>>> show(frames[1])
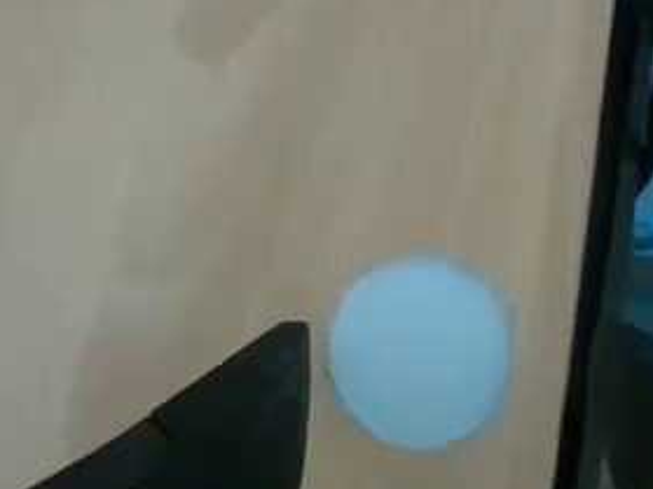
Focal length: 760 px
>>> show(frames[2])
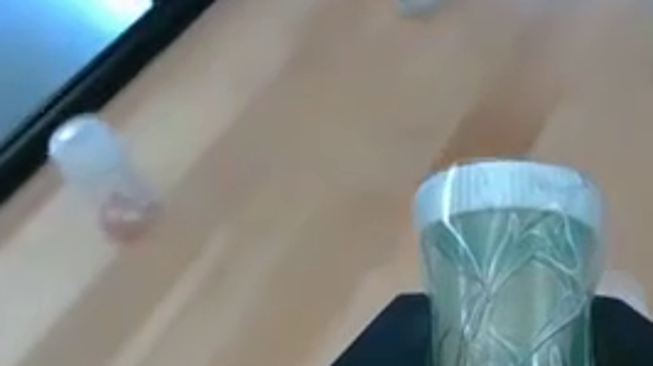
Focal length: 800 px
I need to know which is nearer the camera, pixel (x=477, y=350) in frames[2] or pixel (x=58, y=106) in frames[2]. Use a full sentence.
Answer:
Between pixel (x=477, y=350) in frames[2] and pixel (x=58, y=106) in frames[2], the one that comes first in depth is pixel (x=477, y=350) in frames[2].
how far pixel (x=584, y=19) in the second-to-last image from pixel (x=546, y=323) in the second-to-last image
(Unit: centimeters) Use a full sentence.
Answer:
Between pixel (x=584, y=19) in the second-to-last image and pixel (x=546, y=323) in the second-to-last image, the distance is 7.9 cm.
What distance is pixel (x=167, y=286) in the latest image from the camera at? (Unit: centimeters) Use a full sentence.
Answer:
The distance between the lens and pixel (x=167, y=286) in the latest image is 42.9 cm.
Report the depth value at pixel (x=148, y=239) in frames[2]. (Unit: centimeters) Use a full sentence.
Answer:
Pixel (x=148, y=239) in frames[2] sits 45.8 cm from the camera.
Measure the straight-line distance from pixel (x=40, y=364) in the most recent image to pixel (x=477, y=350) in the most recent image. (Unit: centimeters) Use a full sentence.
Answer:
Measured in 3D, the distance from pixel (x=40, y=364) in the most recent image to pixel (x=477, y=350) in the most recent image is 35.8 cm.
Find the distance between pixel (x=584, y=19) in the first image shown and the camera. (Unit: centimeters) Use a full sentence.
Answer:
The range from the camera to pixel (x=584, y=19) in the first image shown is 18.9 cm.
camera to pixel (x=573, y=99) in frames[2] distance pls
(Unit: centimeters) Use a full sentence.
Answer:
Pixel (x=573, y=99) in frames[2] sits 45.3 cm from the camera.
